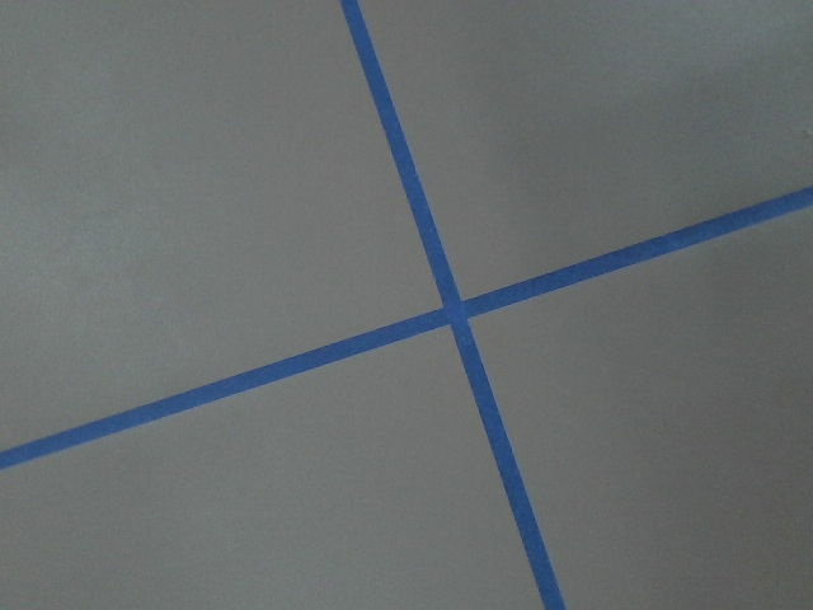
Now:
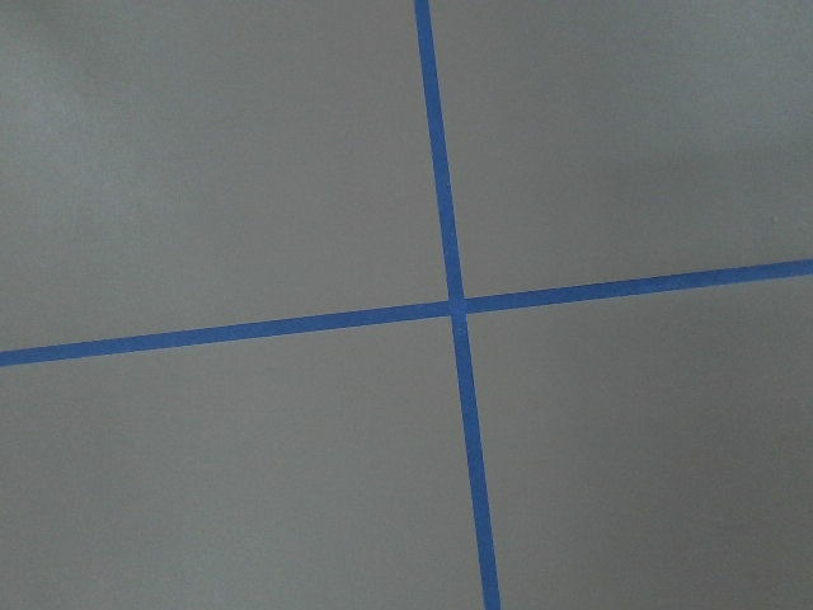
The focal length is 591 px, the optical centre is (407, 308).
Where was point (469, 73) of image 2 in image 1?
[414, 47]
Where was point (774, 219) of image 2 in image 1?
[809, 130]
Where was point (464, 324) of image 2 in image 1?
[467, 331]
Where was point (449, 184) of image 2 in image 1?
[417, 175]
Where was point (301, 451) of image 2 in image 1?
[307, 520]
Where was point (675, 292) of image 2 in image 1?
[710, 242]
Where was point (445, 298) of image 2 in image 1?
[439, 305]
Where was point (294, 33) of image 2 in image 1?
[214, 50]
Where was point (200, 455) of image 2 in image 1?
[192, 546]
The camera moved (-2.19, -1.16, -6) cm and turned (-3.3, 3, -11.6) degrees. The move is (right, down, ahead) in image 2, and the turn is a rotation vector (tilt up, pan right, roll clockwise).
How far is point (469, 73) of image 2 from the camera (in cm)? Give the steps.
In image 1: (414, 47)
Lens distortion: small
With the camera's turn undone = (414, 47) rotated by (3.3, -3, 11.6) degrees = (440, 10)
Shift in y = 10 − 73 = -63 px
Pixels from centre = 10 − 308 = -298 px
Depth = (focal length × move down − pixels from centre × move ahead) ÷ shift = (591 × (-1.16) − (-298) × (-6)) ÷ (-63) = (-685.56 − 1788) ÷ (-63) = -2473.56 ÷ (-63) = 39.3 cm
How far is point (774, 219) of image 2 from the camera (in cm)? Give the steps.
In image 1: (809, 130)
Lens distortion: small
With the camera's turn undone = (809, 130) rotated by (3.3, -3, 11.6) degrees = (801, 180)
Shift in y = 180 − 219 = -39 px
Pixels from centre = 180 − 308 = -128 px
Depth = (focal length × move down − pixels from centre × move ahead) ÷ shift = (591 × (-1.16) − (-128) × (-6)) ÷ (-39) = (-685.56 − 768) ÷ (-39) = -1453.56 ÷ (-39) = 37.3 cm
